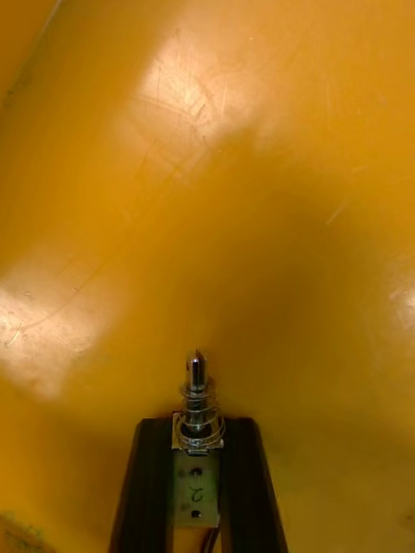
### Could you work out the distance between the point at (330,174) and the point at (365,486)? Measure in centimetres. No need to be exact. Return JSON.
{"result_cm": 9}

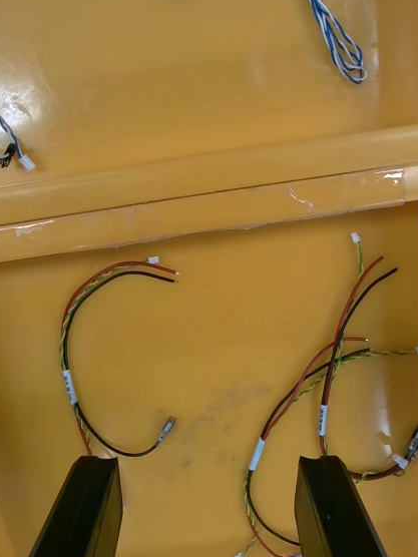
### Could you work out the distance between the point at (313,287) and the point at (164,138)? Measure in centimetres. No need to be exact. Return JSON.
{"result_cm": 12}

